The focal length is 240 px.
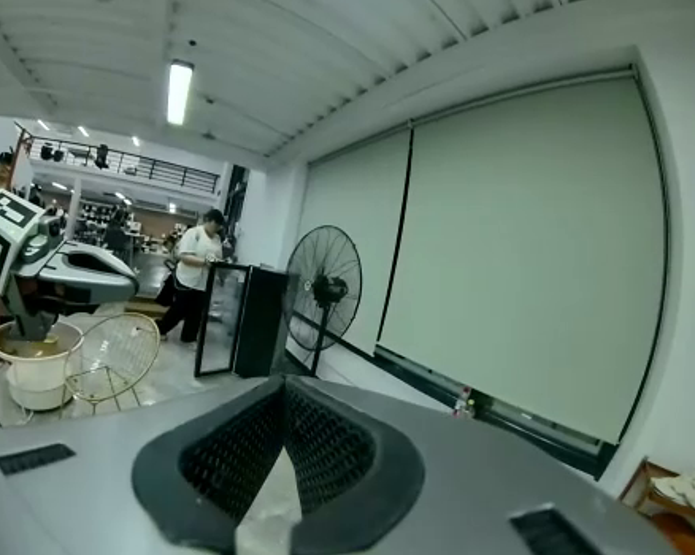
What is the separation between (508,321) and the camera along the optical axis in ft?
4.390

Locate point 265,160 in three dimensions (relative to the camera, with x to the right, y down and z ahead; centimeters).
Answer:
(-130.2, -196.8, 358.4)

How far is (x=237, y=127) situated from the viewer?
2665 mm

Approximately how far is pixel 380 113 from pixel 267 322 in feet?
6.836

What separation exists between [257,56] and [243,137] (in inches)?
67.17

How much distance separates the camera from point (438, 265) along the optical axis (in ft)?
5.607

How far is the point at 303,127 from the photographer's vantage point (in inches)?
105.88

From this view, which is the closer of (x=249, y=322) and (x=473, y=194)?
(x=473, y=194)

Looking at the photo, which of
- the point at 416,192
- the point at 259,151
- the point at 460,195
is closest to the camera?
the point at 460,195

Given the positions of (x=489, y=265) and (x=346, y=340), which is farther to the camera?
(x=346, y=340)

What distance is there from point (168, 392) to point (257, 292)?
108.8cm

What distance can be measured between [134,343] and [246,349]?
3.984 ft

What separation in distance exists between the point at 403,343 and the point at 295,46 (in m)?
2.459

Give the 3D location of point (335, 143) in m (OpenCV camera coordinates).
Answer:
(-0.084, -1.518, 2.519)

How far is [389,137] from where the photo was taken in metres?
2.110

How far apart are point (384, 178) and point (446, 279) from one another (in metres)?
1.079

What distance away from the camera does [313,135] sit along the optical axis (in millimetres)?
2608

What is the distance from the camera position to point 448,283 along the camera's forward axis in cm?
164.6

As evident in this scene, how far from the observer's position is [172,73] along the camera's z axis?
3.843ft

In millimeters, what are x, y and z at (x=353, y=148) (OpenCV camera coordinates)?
(107, -1414, 2473)

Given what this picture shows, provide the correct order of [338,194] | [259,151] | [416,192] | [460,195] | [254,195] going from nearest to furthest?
[460,195]
[416,192]
[338,194]
[259,151]
[254,195]

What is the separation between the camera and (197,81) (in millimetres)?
1671
